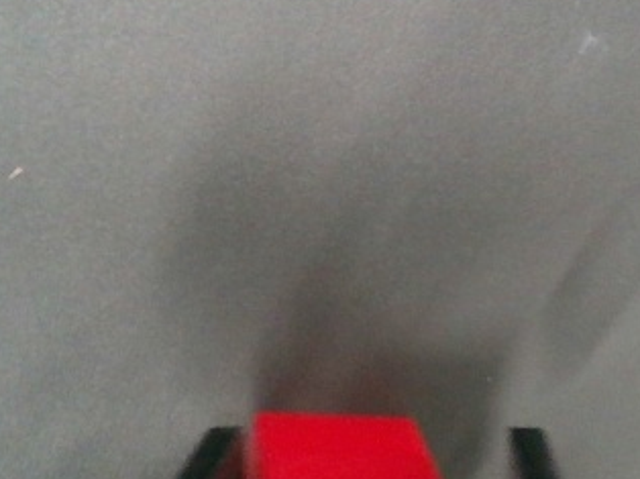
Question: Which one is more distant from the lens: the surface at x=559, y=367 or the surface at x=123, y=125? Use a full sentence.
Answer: Comparing how far the surface at x=559, y=367 and the surface at x=123, y=125 are from the camera, the farther is the surface at x=559, y=367.

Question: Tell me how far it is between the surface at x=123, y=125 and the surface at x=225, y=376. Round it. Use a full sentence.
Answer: The surface at x=123, y=125 and the surface at x=225, y=376 are 0.05 m apart.

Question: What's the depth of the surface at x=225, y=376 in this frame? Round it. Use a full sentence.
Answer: The surface at x=225, y=376 is at a depth of 0.16 m.

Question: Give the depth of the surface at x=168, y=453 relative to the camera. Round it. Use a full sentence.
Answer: The range from the camera to the surface at x=168, y=453 is 0.16 m.

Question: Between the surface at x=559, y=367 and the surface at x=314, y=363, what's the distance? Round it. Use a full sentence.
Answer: The straight-line distance between the surface at x=559, y=367 and the surface at x=314, y=363 is 0.05 m.

